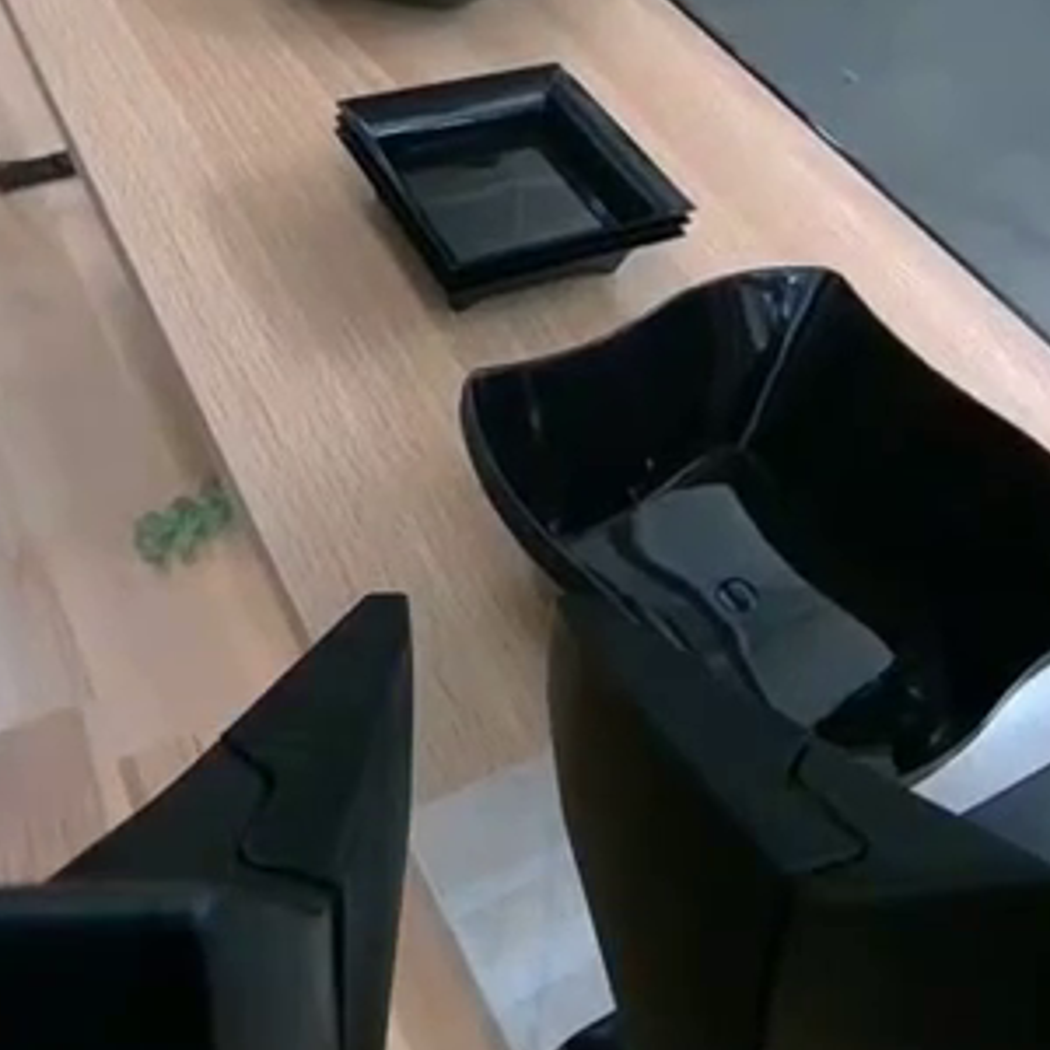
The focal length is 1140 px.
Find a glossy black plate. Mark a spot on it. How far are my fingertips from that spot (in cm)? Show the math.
Where the fingertips would meet: at (492, 635), depth ≈ 10.9 cm
Glossy black plate: at (750, 477), depth ≈ 22.2 cm
Ahead = object depth - fingertip depth = 22.2 - 10.9 = 11.3 cm
Right of the fingertips ≈ 6.2 cm
Down from the fingertips ≈ -1.2 cm
Total distance = √(ahead² + right² + down²) = √(11.3² + 6.2² + (-1.2)²) = 12.9 cm
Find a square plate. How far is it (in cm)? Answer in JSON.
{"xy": [523, 190], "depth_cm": 26.9}
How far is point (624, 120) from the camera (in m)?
0.311
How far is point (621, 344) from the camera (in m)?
0.204
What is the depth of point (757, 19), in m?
2.388
